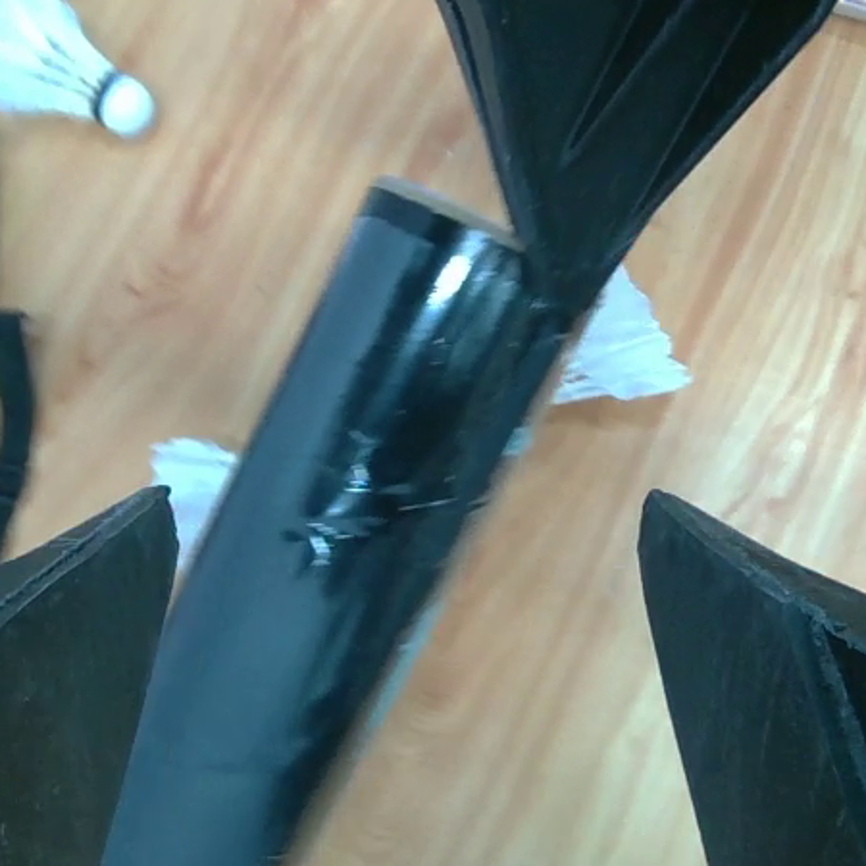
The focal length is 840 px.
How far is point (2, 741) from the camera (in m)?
0.09
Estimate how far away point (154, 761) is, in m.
0.20
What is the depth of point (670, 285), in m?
0.35
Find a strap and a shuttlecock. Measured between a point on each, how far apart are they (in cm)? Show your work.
Strap: at (4, 351), depth ~ 37.6 cm
Shuttlecock: at (33, 66), depth ~ 39.2 cm
Gap in the image plane ~ 13.7 cm
Depth gap = 39.2 - 37.6 = 1.6 cm
Total distance = sqrt(gap in the image plane**2 + depth gap**2) = sqrt(13.7**2 + 1.6**2) = 13.8 cm
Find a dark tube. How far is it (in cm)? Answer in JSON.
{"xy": [430, 347], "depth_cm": 18.6}
